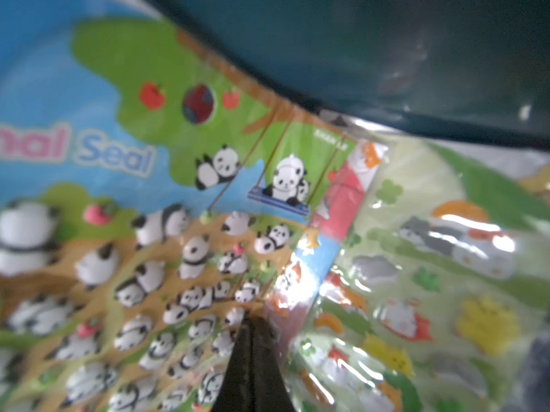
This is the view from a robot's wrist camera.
Could you estimate how far the panda sheet @ [140, 250] is from the camera?
A) 41 mm B) 61 mm C) 90 mm
-> B
What depth would a depth sensor at the camera report for the spot at pixel [233, 231]?
A) 77 mm B) 41 mm
-> A
Which is further into the scene, the spot at pixel [290, 325] or the spot at pixel [485, 218]?
A) the spot at pixel [290, 325] B) the spot at pixel [485, 218]
-> A
Measure the spot at pixel [124, 266] to the panda sheet @ [140, 250], straight line.
-> 6 mm
